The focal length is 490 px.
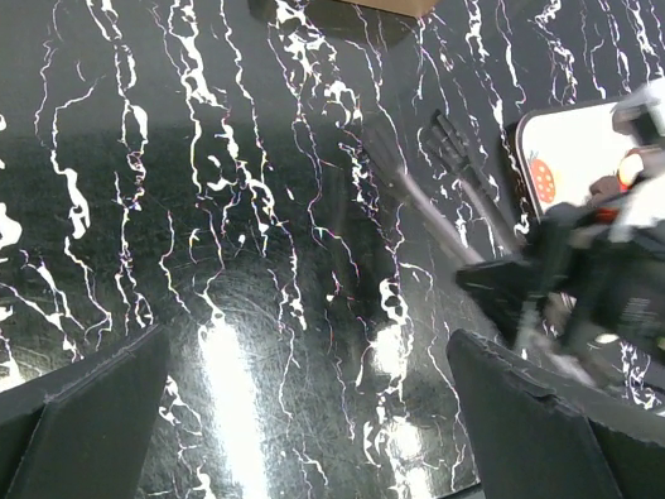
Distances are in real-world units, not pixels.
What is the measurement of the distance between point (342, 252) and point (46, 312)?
23.8cm

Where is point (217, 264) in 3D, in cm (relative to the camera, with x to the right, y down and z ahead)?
(-9.2, 1.2, 39.2)

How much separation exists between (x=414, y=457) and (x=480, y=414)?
0.340 m

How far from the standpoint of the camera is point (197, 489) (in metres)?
0.353

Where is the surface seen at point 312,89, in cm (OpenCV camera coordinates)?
(-1.9, -14.7, 45.8)

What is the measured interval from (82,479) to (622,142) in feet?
2.239

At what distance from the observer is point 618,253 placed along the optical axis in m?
0.247

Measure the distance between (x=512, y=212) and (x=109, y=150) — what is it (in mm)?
396

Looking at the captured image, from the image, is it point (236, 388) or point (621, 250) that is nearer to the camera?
point (621, 250)

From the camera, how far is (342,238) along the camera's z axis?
442 mm

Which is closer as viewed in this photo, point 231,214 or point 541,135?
point 231,214

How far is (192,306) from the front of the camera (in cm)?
37.8

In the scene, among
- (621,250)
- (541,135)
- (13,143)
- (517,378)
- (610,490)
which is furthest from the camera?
(541,135)

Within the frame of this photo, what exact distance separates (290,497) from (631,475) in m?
0.363

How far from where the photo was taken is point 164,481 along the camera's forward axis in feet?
1.133

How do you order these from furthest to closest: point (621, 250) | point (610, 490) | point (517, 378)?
point (621, 250) → point (517, 378) → point (610, 490)

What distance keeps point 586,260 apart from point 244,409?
0.263 m

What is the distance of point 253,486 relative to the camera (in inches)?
14.56

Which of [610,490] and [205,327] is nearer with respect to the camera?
[610,490]

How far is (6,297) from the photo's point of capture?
1.076 ft

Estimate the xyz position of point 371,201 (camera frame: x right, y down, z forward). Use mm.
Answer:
(36, -44, 461)

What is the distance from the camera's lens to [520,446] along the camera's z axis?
0.100 metres

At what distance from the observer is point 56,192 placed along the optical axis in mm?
354
